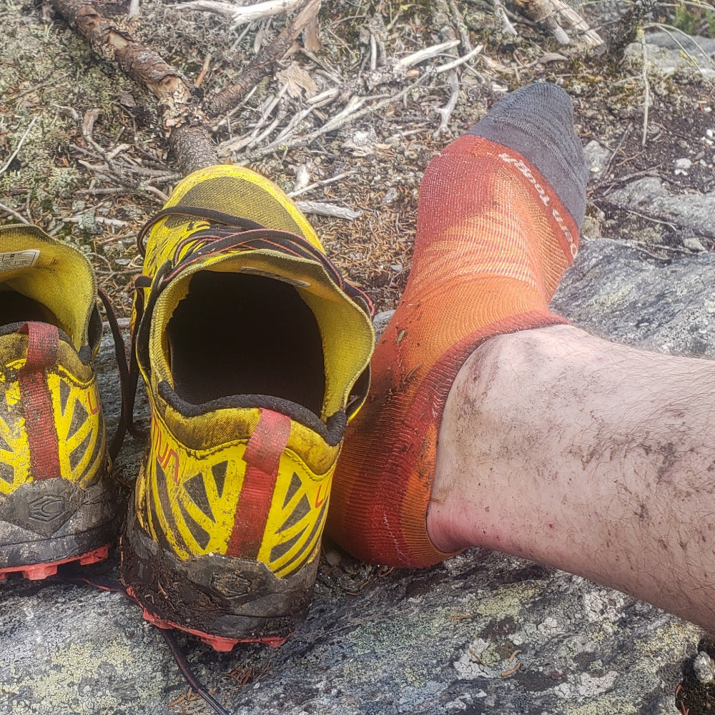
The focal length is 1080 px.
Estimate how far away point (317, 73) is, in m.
0.80
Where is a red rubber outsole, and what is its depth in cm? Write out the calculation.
Position in the image: (205, 636)
Endpoints: (126, 593), (281, 645)
Span in pixels = √((281 - 126)² + (645 - 593)²) = 163 px
Real span ≈ 7.1 cm
Depth = focal length × real span / span in pixels = 1080 × 7.1 / 163 = 47.0 cm
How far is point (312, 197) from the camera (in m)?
0.74
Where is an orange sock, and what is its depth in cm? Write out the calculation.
Position in the image: (460, 309)
Endpoints: (352, 553), (553, 88)
Span in pixels = √((553 - 352)² + (553 - 88)²) = 507 px
Real span ≈ 28.1 cm
Depth = focal length × real span / span in pixels = 1080 × 28.1 / 507 = 59.9 cm
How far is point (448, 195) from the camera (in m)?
0.69
